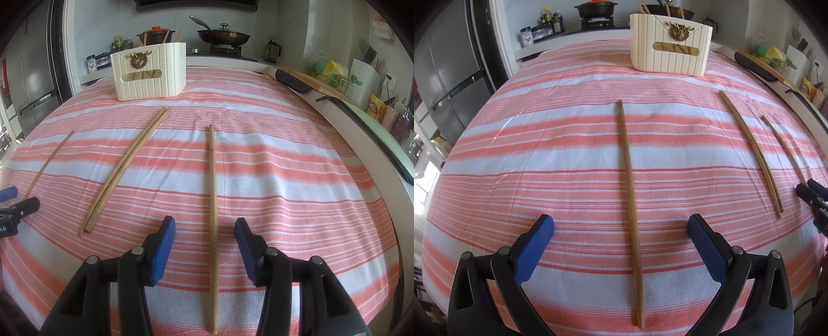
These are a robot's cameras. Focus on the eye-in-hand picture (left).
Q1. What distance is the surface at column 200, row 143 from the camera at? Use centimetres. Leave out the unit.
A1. 20

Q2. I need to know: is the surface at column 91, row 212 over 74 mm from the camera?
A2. yes

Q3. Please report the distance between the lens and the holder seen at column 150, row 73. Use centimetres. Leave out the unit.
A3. 26

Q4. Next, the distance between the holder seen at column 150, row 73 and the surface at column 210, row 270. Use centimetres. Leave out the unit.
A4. 35

